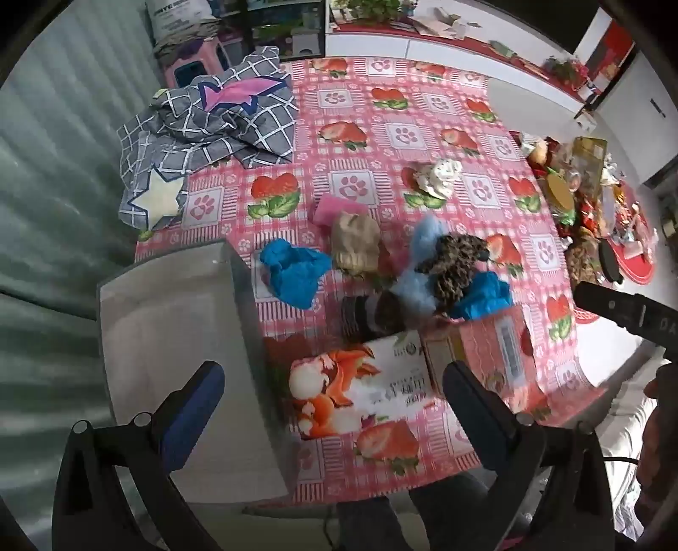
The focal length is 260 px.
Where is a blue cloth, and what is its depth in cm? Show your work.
Pixel: (295, 268)
Opposite edges: (260, 255), (318, 284)
Apparent span = sqrt((318 - 260)**2 + (284 - 255)**2) = 65 px
Real span ~ 8.0 cm
Depth = focal length * real span / apparent span = 260 * 8.0 / 65 = 32.0 cm
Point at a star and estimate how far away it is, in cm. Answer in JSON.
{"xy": [156, 199], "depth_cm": 34.9}
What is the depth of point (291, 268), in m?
0.30
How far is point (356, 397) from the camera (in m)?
0.25
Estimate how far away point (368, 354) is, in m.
0.27
